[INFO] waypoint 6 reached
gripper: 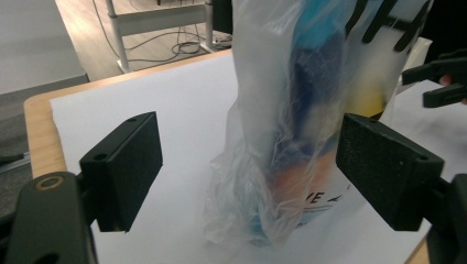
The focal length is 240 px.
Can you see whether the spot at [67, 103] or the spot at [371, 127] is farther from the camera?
spot at [67, 103]
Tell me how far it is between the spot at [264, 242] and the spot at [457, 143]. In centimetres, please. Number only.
38.9
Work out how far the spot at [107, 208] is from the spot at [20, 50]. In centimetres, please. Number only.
176.0
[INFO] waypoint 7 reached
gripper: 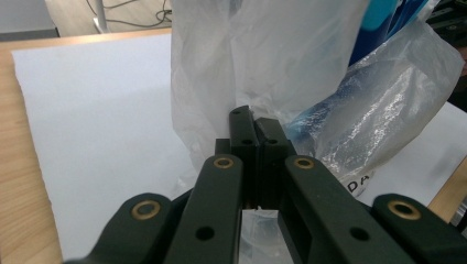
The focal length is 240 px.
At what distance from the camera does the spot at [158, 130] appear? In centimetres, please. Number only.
30.9
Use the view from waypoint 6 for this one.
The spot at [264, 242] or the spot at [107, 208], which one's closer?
spot at [107, 208]
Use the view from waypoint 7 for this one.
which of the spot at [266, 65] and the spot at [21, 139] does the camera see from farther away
spot at [21, 139]
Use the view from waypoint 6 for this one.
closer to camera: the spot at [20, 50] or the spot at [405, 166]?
spot at [405, 166]
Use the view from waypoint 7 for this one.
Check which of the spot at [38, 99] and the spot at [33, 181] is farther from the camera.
spot at [38, 99]
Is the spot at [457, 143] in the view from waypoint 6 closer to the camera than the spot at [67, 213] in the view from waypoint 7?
no
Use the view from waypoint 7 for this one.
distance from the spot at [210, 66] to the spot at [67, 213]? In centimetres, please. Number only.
20.2
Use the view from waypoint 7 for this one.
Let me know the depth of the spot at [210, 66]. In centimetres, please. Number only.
12.9
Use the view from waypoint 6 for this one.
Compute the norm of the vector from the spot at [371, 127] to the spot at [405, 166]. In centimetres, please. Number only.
2.2
